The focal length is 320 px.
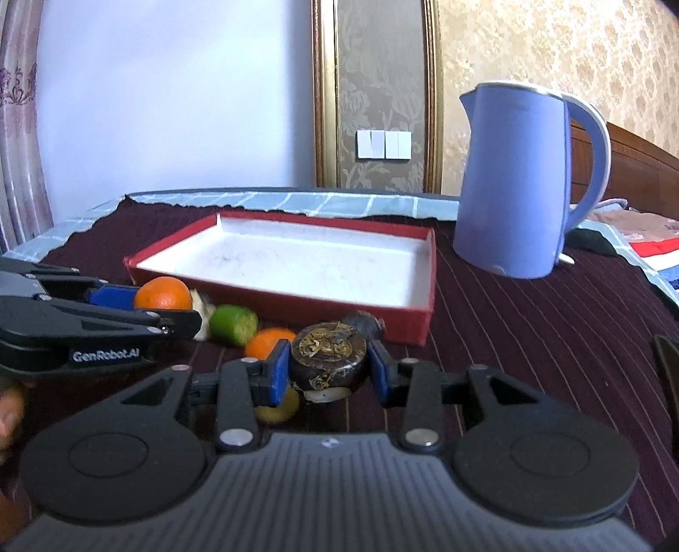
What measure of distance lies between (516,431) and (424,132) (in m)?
1.02

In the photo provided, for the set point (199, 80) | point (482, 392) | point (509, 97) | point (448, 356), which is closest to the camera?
point (482, 392)

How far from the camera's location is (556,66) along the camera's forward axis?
2.699 ft

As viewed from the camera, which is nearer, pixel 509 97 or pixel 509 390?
pixel 509 390

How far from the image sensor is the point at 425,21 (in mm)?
742

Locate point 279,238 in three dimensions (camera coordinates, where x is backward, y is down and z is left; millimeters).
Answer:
(-441, -45, 72)

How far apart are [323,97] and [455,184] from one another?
0.54 m

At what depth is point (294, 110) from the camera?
95.2 cm

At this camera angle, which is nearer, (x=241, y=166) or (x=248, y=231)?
(x=248, y=231)

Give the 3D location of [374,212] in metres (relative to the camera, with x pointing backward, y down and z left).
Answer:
(-0.569, -0.104, -0.081)

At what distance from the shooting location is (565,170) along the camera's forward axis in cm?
28.7

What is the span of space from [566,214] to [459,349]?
0.820ft

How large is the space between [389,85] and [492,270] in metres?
0.76

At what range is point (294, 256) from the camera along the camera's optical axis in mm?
389

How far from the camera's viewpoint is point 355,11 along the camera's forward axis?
2.421 ft

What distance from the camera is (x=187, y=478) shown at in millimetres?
42

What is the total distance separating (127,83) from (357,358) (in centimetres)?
129.2

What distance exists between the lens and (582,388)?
16.8cm

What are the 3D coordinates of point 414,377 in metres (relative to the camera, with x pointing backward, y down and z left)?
(-0.086, 0.031, -0.024)

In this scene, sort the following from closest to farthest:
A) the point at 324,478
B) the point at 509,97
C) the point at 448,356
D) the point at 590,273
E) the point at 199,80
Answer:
1. the point at 324,478
2. the point at 448,356
3. the point at 509,97
4. the point at 590,273
5. the point at 199,80

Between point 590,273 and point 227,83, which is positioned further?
point 227,83

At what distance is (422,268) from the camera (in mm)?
351

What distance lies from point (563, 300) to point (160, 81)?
1.27m
